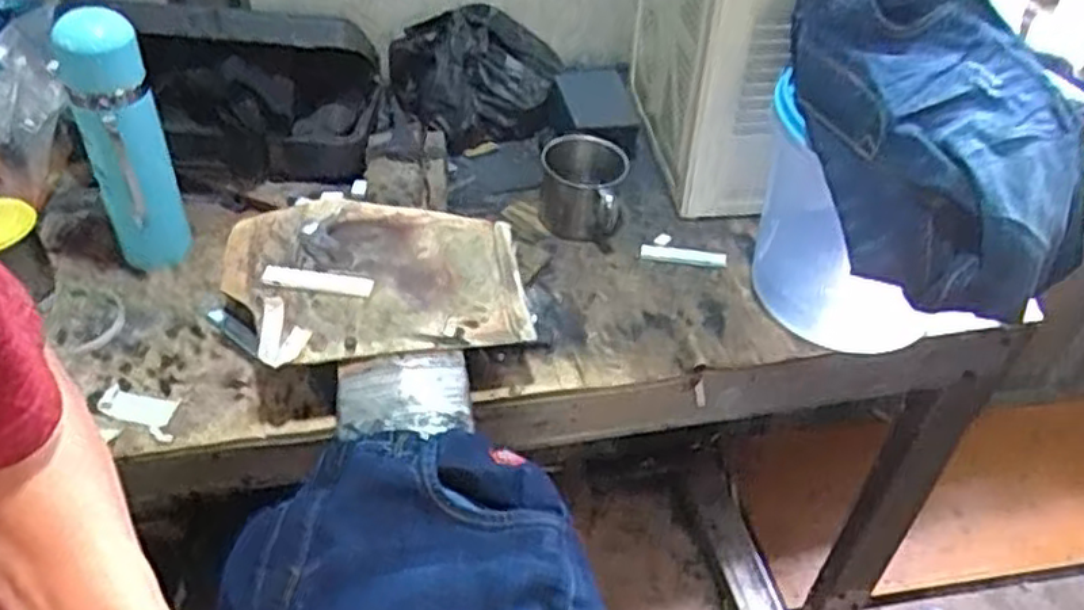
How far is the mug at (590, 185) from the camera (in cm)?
86.3
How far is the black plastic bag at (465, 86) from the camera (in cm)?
97.4
